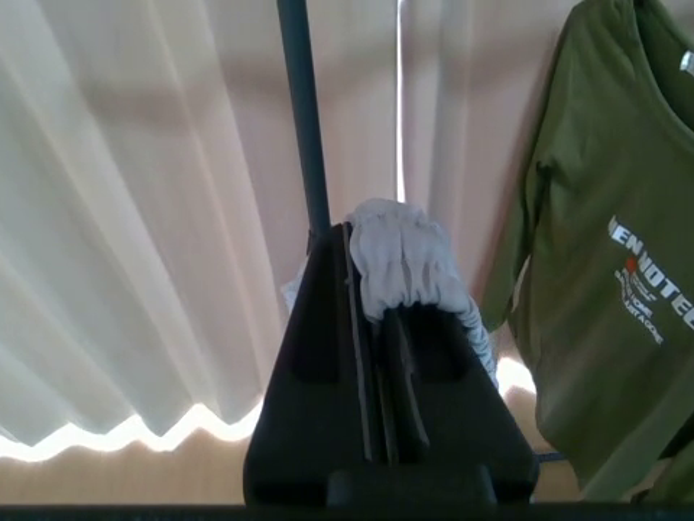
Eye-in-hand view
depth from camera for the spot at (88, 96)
49.8 centimeters
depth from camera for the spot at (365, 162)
61.0 centimeters
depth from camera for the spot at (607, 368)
52.2 centimeters
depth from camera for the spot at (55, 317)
74.9 centimeters
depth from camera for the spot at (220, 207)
63.4 centimeters
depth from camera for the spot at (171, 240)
66.2 centimeters
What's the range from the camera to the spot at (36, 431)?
104.3 centimeters
